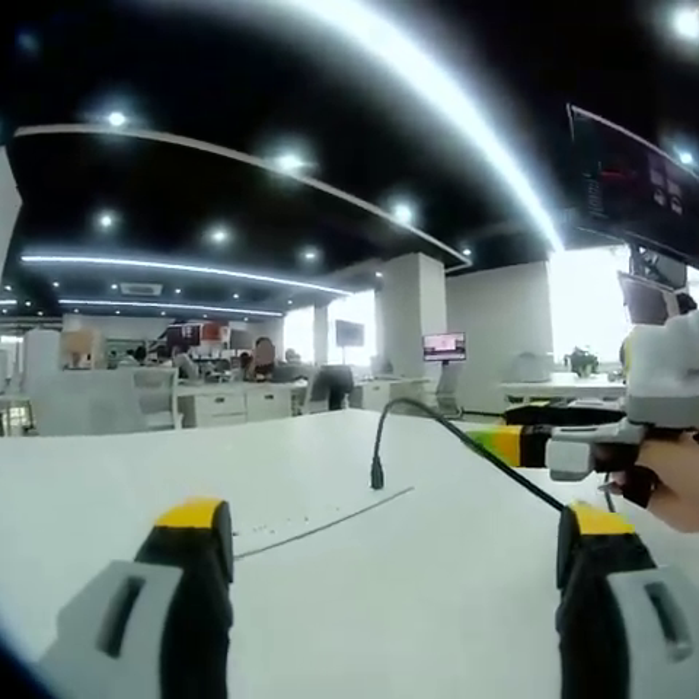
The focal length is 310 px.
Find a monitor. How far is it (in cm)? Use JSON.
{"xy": [449, 345], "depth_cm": 409.2}
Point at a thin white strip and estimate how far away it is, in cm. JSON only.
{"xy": [255, 160], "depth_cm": 203.3}
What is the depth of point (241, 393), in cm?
206.6
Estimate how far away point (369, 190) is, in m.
3.117
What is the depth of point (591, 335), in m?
3.815
